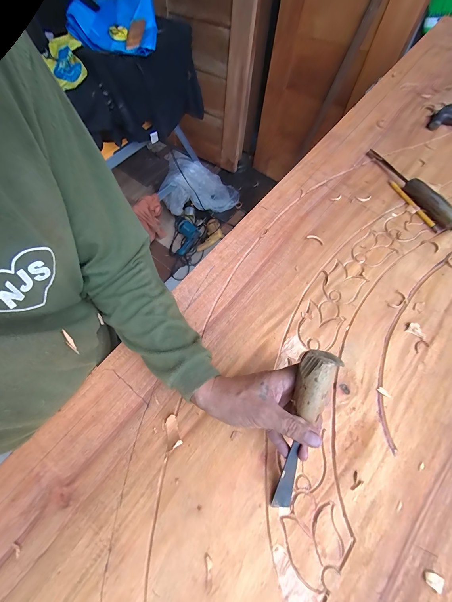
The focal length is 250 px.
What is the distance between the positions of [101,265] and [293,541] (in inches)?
16.49

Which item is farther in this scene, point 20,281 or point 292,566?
point 292,566

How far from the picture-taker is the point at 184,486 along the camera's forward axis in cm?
33.5

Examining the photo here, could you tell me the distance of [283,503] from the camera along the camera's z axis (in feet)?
1.068

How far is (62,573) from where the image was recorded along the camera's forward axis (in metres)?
0.305

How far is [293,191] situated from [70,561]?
675 millimetres

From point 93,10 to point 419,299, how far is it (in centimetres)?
139.2

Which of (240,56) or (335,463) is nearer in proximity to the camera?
(335,463)

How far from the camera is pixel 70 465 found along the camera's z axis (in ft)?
1.127

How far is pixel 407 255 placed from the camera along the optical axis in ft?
1.523

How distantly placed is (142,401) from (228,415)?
151 mm

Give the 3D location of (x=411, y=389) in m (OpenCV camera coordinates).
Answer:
(0.274, 0.129, 0.377)

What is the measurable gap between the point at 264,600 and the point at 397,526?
17.9cm

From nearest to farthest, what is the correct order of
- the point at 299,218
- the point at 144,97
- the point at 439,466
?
the point at 439,466, the point at 299,218, the point at 144,97

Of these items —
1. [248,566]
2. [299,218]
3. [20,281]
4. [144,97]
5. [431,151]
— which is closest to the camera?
[20,281]

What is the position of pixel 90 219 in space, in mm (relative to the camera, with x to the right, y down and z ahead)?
(-151, -91, 268)

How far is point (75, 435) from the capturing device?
357mm

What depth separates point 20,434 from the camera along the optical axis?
293 millimetres

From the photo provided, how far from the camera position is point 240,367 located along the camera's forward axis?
390mm

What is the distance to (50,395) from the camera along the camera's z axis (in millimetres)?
299

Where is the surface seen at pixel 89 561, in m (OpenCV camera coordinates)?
(-0.166, 0.315, 0.309)

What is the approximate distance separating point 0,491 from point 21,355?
254 mm

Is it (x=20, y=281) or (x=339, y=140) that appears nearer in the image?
(x=20, y=281)
